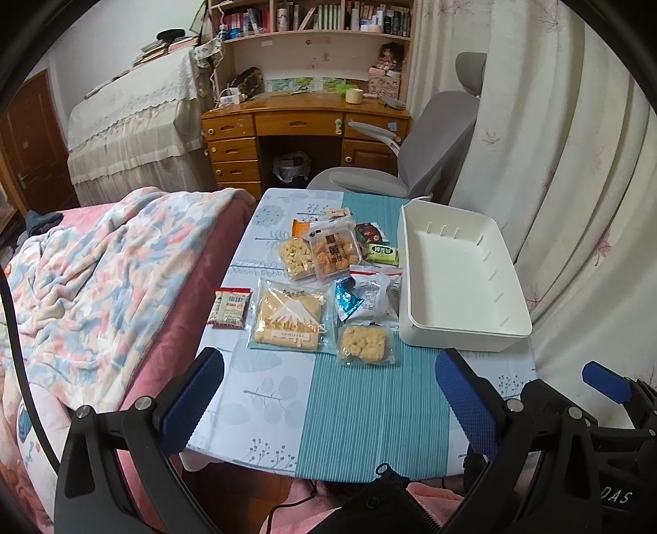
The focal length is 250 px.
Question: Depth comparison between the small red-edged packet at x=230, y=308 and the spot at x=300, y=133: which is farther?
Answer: the spot at x=300, y=133

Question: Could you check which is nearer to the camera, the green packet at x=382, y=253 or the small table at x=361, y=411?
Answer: the small table

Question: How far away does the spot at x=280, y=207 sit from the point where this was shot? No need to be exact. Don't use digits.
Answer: twenty-five inches

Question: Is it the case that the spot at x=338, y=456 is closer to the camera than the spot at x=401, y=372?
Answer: yes

